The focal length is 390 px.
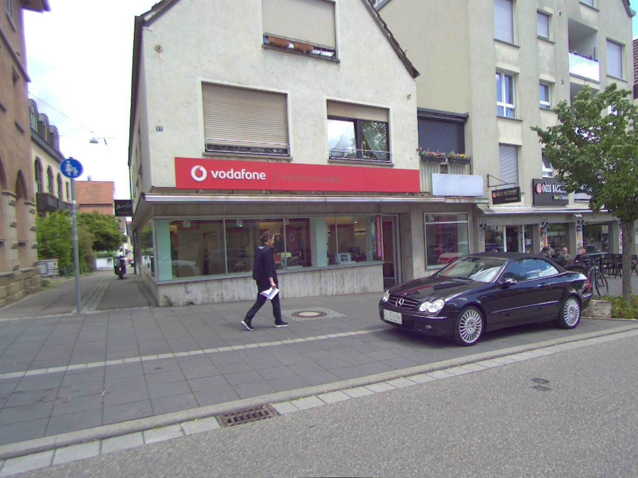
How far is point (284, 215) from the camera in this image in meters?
11.0

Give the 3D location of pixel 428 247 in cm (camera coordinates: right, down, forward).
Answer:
(433, 33, 1528)

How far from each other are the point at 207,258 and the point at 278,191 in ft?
31.1

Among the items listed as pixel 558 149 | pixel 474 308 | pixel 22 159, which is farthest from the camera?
pixel 22 159

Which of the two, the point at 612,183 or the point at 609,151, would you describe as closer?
the point at 612,183

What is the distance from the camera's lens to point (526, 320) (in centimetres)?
761

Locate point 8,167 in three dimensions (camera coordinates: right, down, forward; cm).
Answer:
(-928, -205, 1241)

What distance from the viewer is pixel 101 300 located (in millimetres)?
10165

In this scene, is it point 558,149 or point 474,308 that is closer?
point 474,308

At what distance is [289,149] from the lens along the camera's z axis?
1074 centimetres

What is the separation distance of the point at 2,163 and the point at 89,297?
4557mm

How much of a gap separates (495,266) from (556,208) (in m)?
9.60

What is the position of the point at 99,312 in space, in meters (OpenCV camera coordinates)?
(-4.53, 1.46, 8.42)

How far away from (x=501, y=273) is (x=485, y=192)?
22.1 feet

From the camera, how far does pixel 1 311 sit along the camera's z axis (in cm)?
896

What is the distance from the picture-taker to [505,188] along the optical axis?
1338cm

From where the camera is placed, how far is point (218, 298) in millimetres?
10062

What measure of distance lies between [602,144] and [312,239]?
766 cm

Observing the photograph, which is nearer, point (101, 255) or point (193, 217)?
point (193, 217)

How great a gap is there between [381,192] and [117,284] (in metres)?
10.5

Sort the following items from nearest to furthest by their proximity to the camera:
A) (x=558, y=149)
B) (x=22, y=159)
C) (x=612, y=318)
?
1. (x=612, y=318)
2. (x=558, y=149)
3. (x=22, y=159)

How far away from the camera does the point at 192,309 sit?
8810 mm

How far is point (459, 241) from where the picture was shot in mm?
14126
